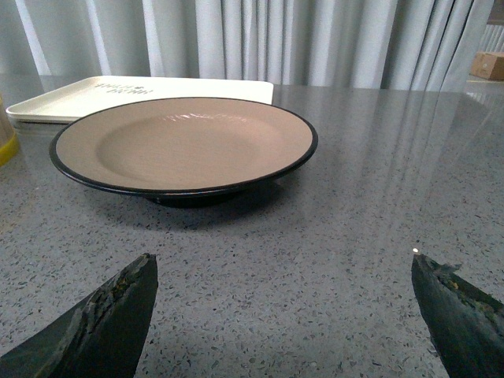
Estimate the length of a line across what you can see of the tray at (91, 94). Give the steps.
Physical span ~ 45.6 cm
Edge pixels: (10, 106), (266, 82)
Apparent span = sqrt((266 - 10)**2 + (106 - 82)**2) = 257 px
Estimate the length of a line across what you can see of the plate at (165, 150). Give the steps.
Physical span ~ 19.7 cm
Edge pixels: (50, 151), (313, 151)
Apparent span = 313 - 50 = 263 px
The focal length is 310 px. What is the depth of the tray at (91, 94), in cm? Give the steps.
Depth = focal length * physical span / apparent span = 310 * 45.6 / 257 = 55.0 cm
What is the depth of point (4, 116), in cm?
33.3
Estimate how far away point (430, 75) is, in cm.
66.5
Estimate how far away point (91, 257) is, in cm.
20.9
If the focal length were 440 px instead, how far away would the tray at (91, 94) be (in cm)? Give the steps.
Depth = focal length * physical span / apparent span = 440 * 45.6 / 257 = 78.1 cm
